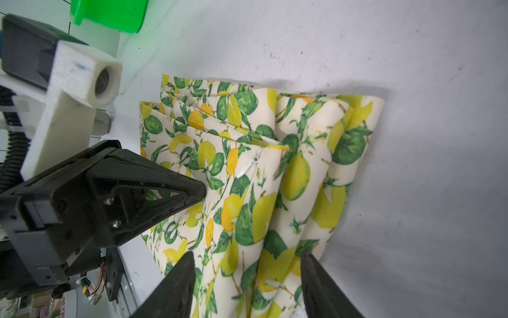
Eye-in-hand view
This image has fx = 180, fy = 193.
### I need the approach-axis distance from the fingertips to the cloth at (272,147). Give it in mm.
Roughly 31 millimeters

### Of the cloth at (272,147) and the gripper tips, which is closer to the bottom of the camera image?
The gripper tips

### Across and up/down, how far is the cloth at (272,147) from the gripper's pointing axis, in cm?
Right by 1.6 centimeters, up by 4.7 centimeters

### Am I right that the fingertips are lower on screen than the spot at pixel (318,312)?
No

